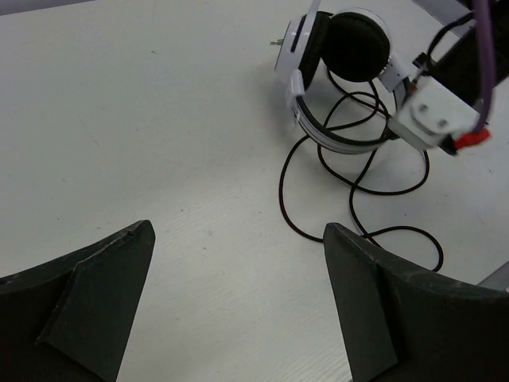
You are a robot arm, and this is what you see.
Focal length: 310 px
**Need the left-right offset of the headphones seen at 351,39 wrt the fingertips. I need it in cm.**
Right 13.0 cm.

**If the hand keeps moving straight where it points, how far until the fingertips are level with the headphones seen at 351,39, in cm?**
Approx. 31.0 cm.

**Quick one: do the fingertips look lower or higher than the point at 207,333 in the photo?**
Higher.

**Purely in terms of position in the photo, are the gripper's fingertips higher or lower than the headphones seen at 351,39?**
Lower.

